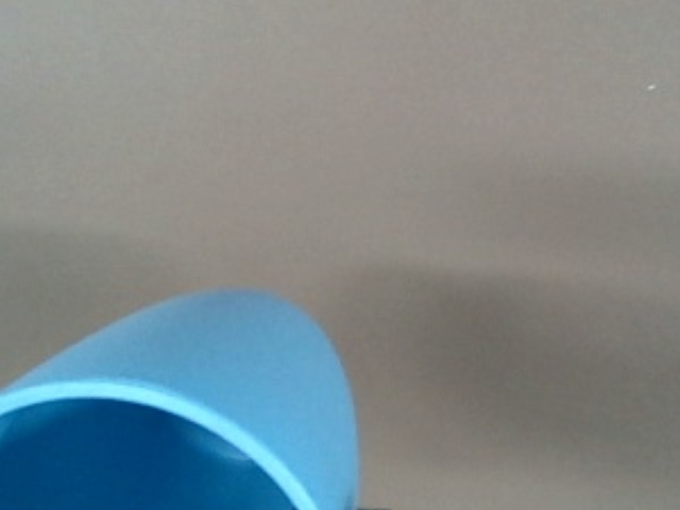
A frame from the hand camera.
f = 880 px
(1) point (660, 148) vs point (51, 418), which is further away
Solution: Point (660, 148)
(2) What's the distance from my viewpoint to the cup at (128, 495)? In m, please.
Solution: Approx. 0.214 meters
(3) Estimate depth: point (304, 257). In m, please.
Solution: Approx. 0.371 meters
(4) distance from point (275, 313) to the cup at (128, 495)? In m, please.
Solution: Approx. 0.107 meters
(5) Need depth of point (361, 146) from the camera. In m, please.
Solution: Approx. 0.356 meters
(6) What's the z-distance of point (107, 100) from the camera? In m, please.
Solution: Approx. 0.360 meters
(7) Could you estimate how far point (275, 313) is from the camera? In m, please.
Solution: Approx. 0.311 meters
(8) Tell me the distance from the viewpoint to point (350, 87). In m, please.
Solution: Approx. 0.350 meters
